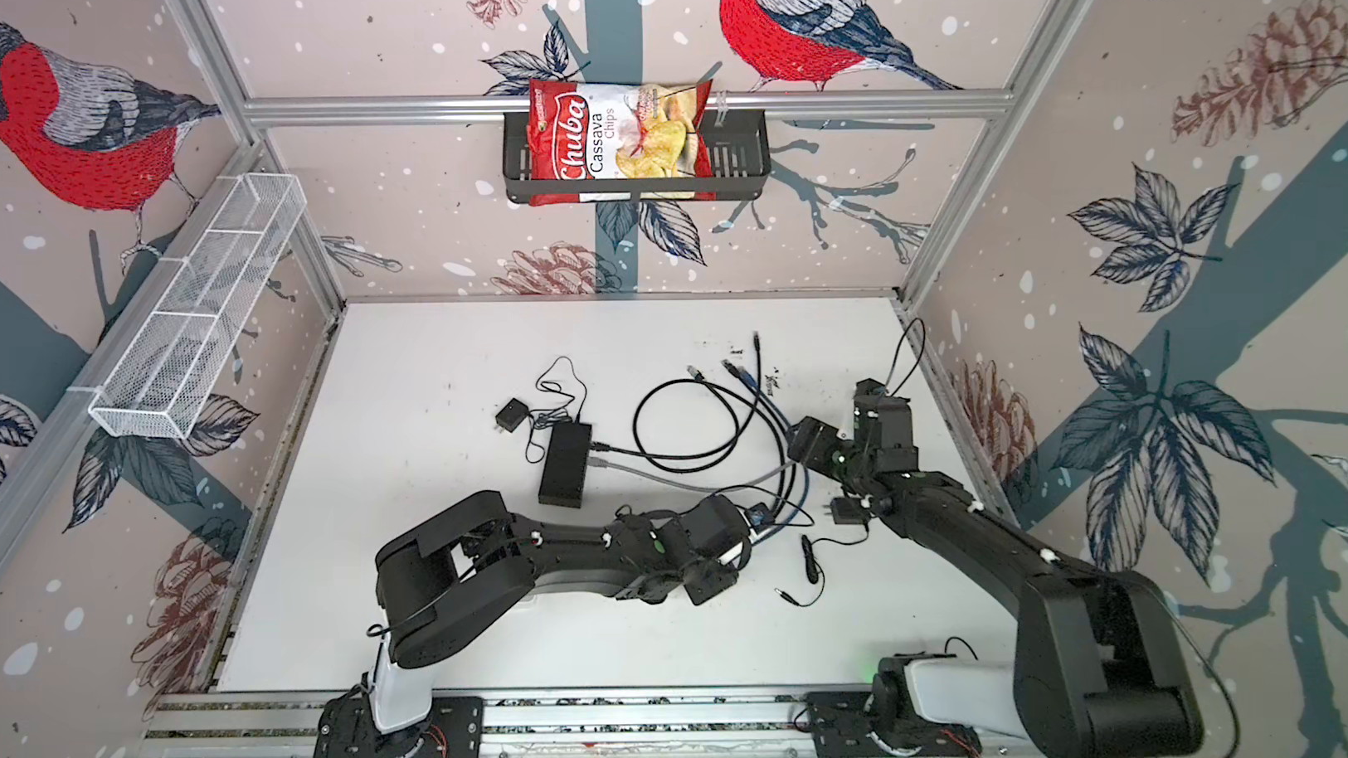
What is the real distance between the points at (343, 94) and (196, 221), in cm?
30.0
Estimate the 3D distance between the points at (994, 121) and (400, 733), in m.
1.203
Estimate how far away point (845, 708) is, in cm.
75.2
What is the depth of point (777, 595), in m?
0.853
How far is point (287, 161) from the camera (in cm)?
104.5
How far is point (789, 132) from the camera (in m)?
1.026
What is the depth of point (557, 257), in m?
1.236
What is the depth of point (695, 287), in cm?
128.4
